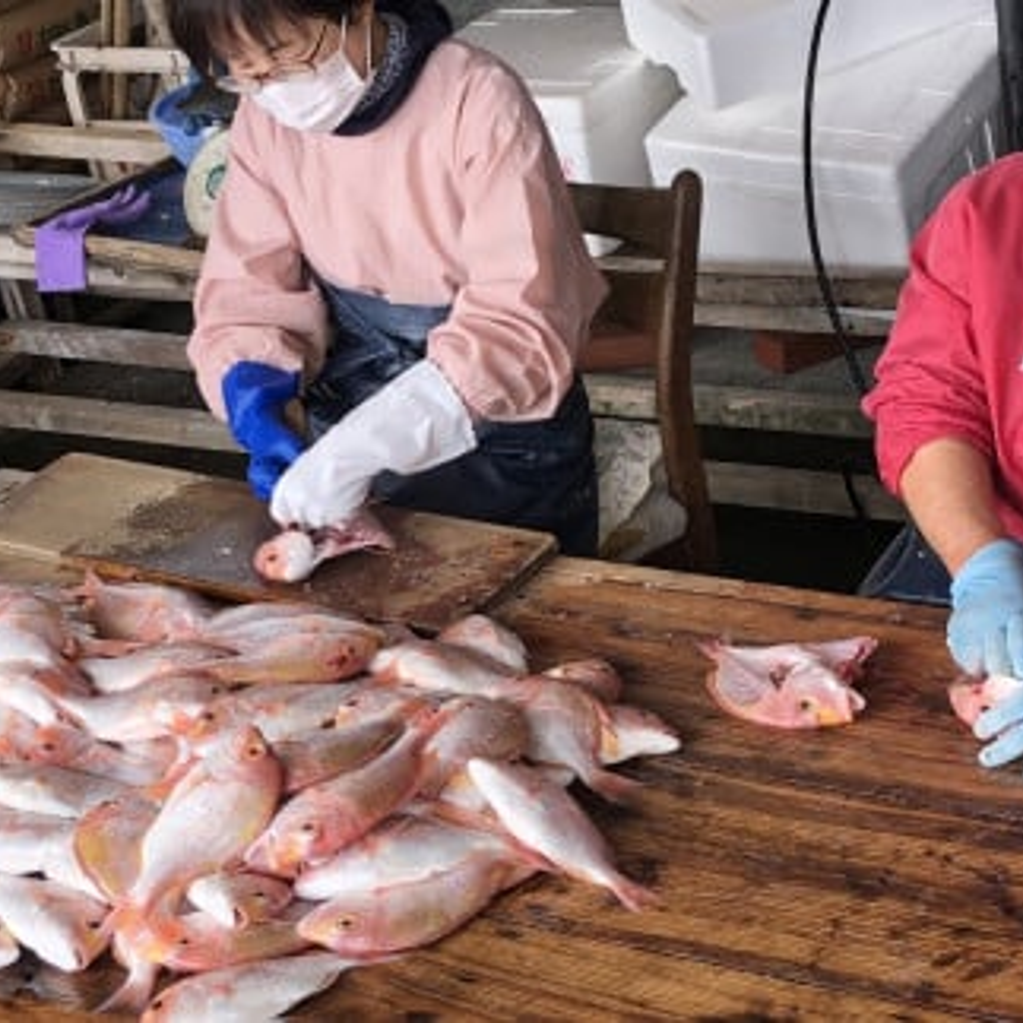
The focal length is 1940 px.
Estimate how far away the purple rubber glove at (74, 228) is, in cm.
495.3
